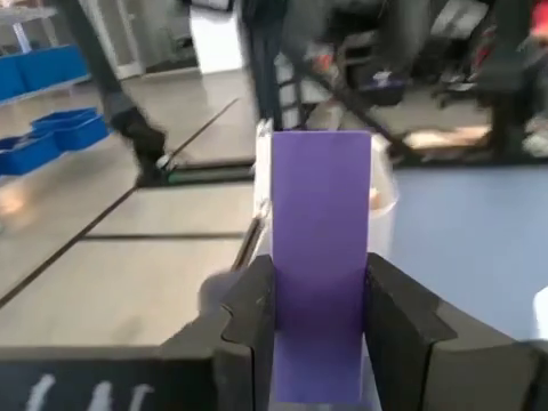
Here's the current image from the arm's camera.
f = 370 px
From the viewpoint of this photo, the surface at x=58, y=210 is 2733 millimetres away.
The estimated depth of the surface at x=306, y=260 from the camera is 99 millimetres.
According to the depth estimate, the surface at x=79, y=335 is 1540 millimetres from the camera.
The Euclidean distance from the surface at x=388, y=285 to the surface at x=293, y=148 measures 42 millimetres.
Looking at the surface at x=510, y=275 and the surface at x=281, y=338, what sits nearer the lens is the surface at x=281, y=338.
